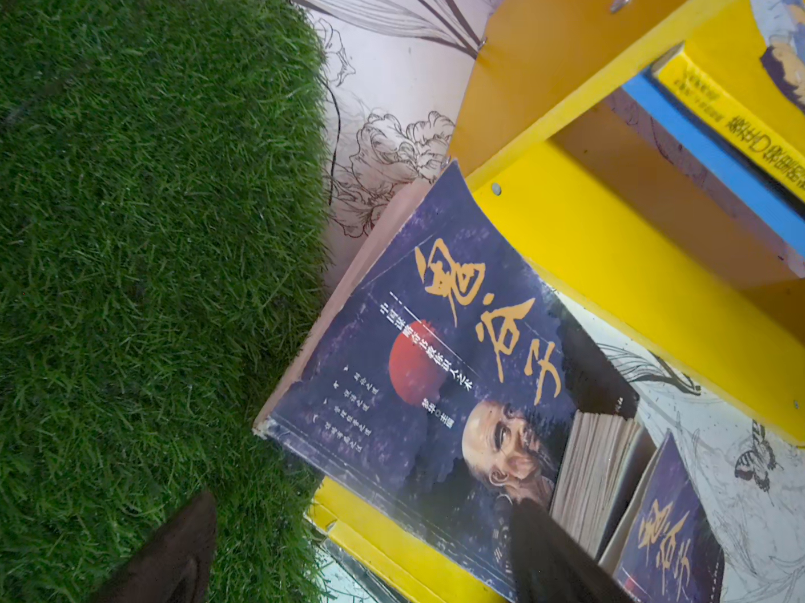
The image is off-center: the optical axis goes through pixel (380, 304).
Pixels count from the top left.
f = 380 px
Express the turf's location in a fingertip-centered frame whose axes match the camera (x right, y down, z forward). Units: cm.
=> (-12.9, -11.7, 8.3)
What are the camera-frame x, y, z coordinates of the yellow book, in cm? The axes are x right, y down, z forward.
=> (18.8, -9.4, 16.8)
